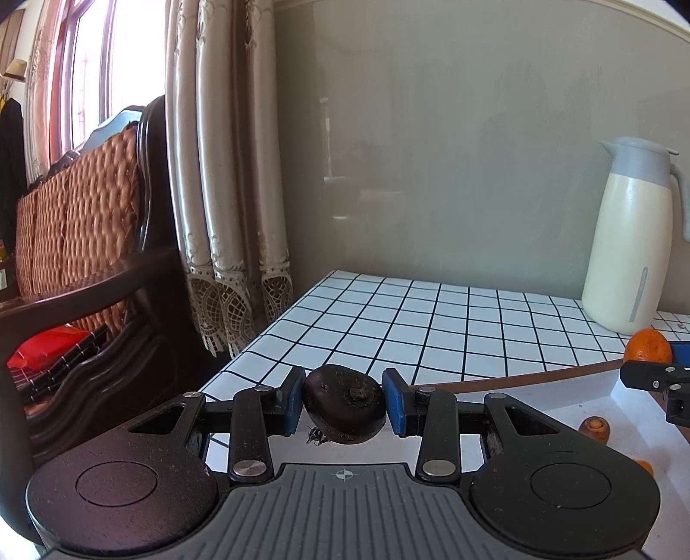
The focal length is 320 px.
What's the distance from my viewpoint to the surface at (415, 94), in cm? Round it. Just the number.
45
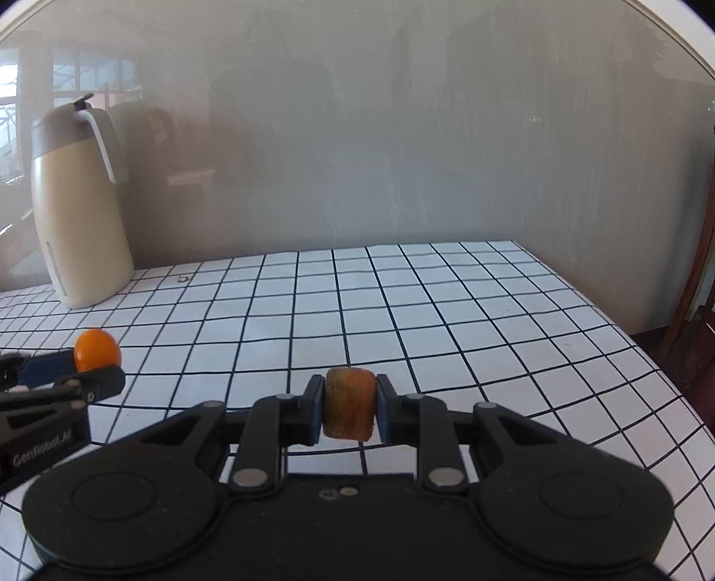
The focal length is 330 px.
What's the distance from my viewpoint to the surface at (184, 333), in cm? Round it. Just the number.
31
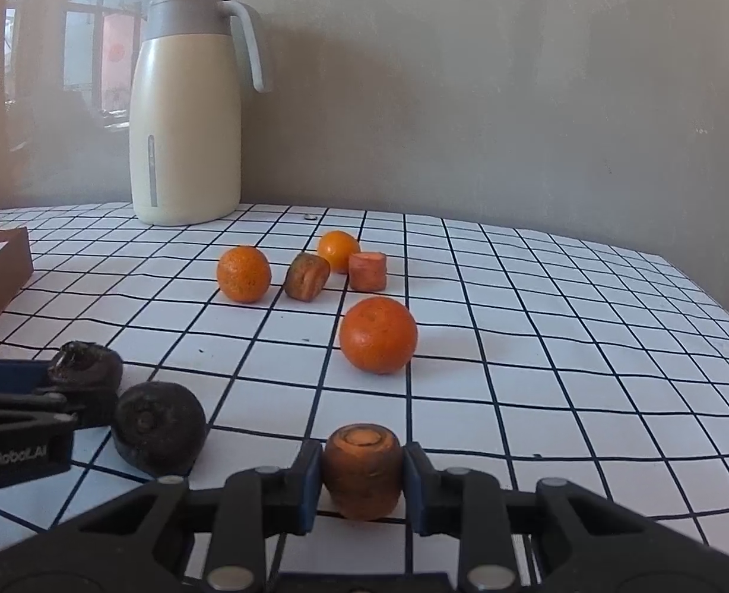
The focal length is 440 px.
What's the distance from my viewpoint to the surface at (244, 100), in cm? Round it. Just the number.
53
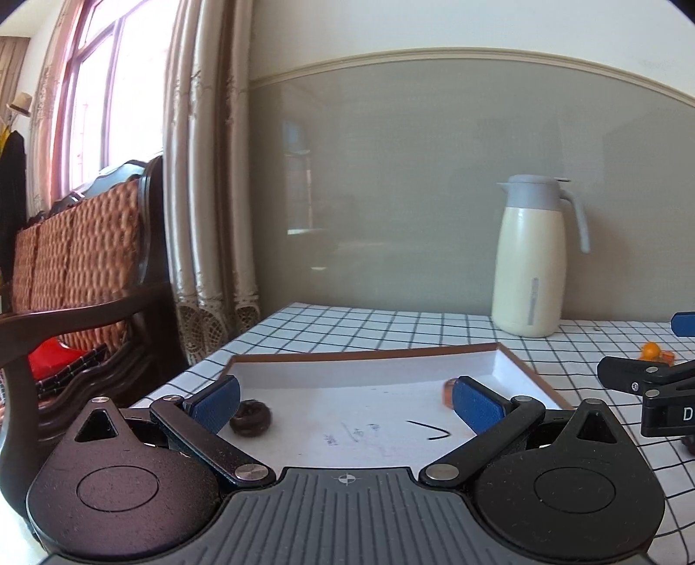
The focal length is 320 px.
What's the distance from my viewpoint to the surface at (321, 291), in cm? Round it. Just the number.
75
